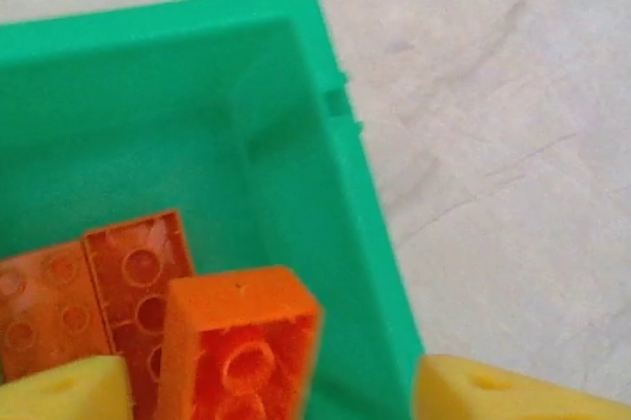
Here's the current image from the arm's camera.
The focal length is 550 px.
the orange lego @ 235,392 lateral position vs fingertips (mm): 7 to the left
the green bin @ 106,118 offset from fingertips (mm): 56 to the left, 6 up, 114 forward
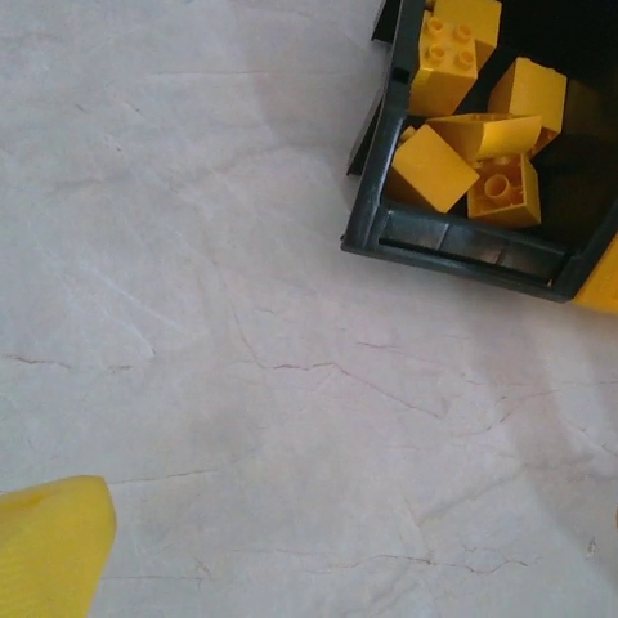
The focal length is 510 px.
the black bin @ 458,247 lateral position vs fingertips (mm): 45 to the right
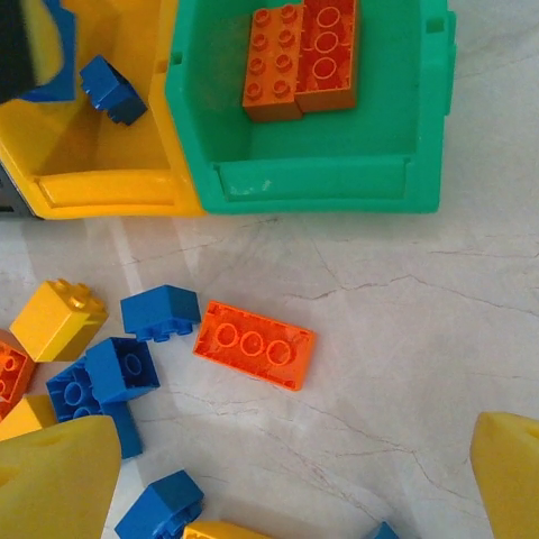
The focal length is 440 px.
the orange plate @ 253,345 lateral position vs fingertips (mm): 20 to the left
